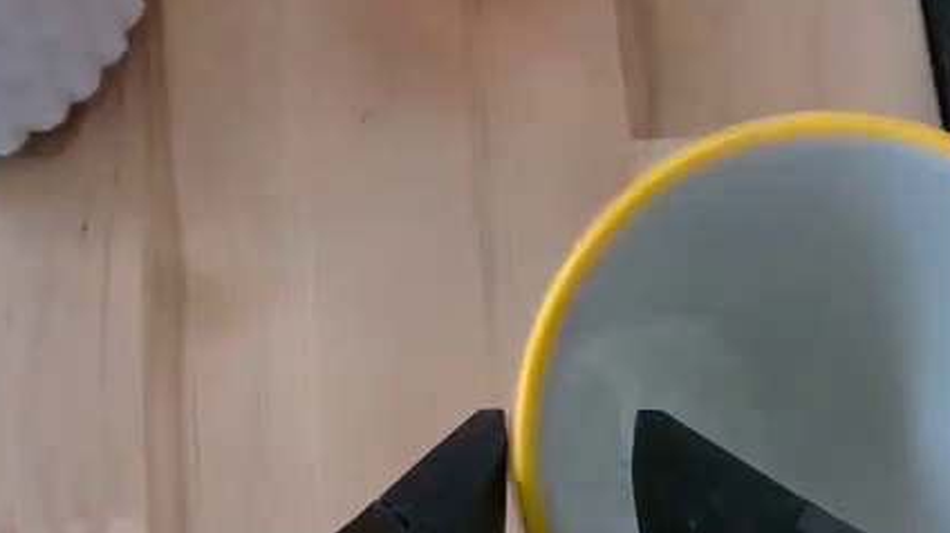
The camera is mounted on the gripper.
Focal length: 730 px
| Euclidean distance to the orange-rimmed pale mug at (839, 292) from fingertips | 51 mm |
